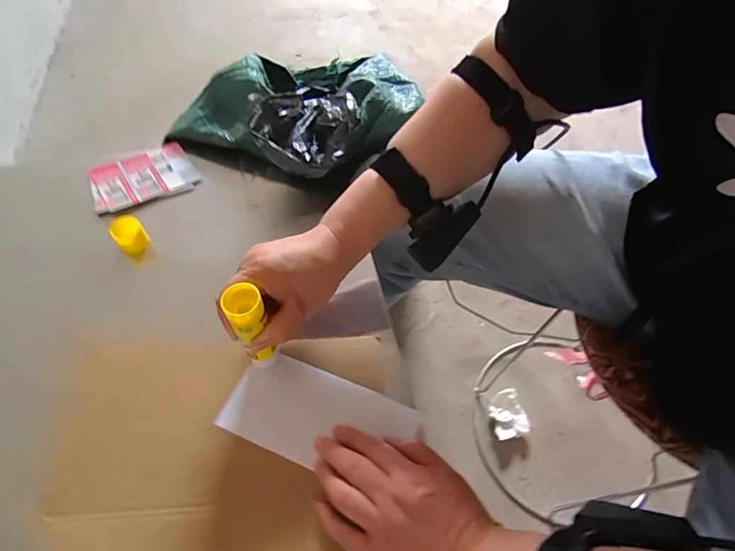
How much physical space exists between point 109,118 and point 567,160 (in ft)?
5.443

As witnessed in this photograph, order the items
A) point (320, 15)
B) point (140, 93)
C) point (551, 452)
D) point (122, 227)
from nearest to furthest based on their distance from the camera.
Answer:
point (122, 227), point (551, 452), point (140, 93), point (320, 15)

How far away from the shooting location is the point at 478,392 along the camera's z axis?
893 mm

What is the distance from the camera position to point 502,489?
31.01 inches

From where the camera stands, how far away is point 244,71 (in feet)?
1.868

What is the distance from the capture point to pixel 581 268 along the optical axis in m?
0.433

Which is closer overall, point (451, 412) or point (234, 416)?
point (234, 416)

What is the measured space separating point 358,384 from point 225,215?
0.291m

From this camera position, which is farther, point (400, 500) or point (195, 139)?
point (195, 139)

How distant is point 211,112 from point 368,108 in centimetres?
21.6

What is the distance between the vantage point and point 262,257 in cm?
34.7

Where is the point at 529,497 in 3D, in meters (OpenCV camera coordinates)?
(0.295, 0.406, 0.778)

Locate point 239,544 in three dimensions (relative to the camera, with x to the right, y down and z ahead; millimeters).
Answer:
(-97, 203, 321)

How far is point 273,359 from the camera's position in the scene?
0.399m

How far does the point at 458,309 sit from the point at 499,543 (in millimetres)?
735

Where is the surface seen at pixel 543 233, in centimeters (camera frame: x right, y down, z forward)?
(18.8, -4.5, 45.3)

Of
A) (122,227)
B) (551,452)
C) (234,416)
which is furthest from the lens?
(551,452)

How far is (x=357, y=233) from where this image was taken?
0.369 meters

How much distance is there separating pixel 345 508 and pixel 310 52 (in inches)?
71.04

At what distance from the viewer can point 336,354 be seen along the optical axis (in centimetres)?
41.2

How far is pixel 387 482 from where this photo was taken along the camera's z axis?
318mm

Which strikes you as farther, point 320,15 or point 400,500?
point 320,15

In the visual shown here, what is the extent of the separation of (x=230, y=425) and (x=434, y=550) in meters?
0.193
